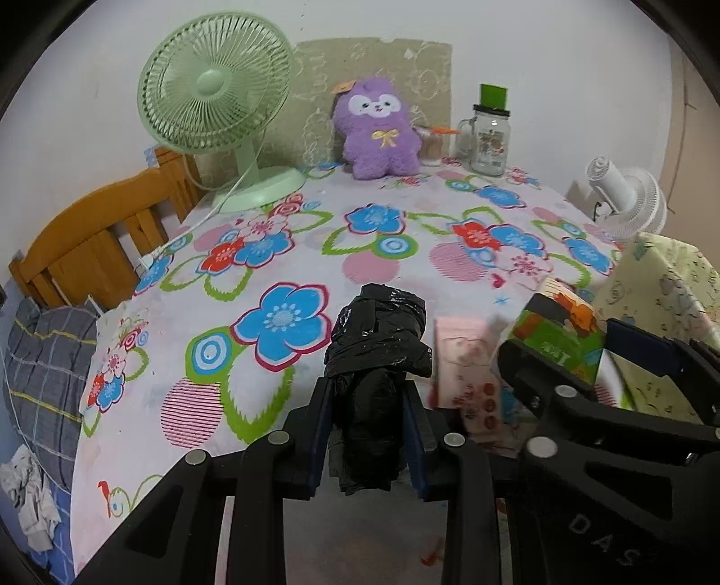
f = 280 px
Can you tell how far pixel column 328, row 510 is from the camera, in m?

0.121 m.

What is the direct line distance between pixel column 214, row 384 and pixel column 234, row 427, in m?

0.040 m.

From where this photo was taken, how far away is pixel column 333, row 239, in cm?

29.8 cm.

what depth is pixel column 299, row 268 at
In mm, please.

265 mm.

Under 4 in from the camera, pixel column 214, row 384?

No.

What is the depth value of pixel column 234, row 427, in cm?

15.6 cm.

